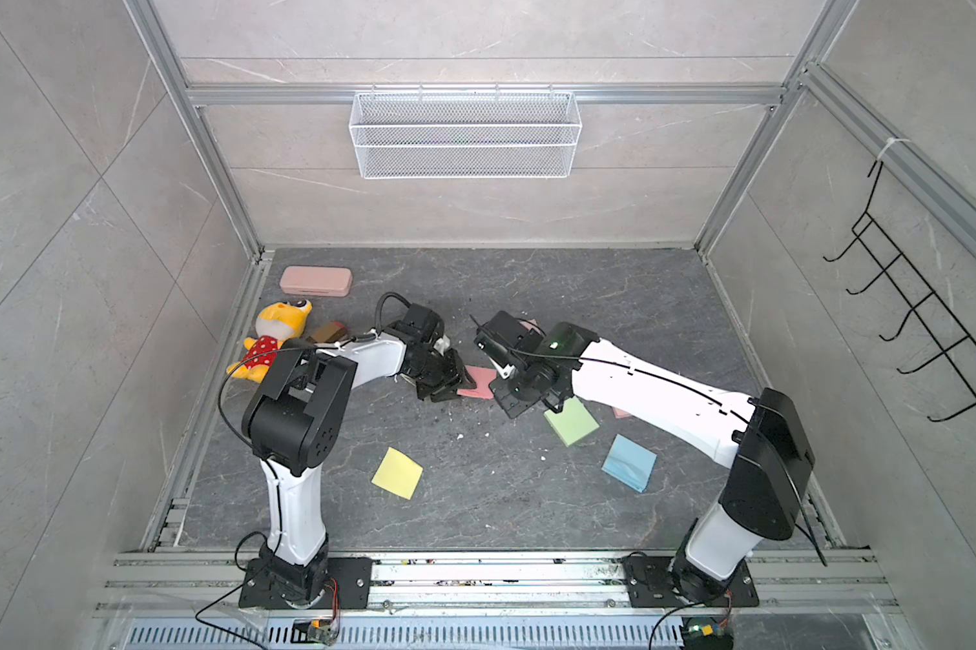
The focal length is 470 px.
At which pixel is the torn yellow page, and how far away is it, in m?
(397, 473), 0.867 m
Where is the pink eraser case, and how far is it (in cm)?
(332, 281), 112.6 cm
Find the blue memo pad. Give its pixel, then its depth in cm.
(633, 464), 86.6 cm
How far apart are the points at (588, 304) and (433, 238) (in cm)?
43.5
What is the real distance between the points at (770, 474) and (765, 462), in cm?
1.4
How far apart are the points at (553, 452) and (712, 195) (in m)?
0.74
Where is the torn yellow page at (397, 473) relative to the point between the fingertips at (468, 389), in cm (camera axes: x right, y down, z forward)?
-13.3, 13.5, -8.9
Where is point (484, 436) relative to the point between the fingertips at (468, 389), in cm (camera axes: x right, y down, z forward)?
2.9, 7.9, -4.8
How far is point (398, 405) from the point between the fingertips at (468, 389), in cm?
14.5
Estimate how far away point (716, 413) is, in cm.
47.2
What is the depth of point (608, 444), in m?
0.90
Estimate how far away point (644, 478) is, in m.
0.84
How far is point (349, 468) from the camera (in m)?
0.87
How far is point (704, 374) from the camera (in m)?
1.00
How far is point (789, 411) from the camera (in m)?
0.46
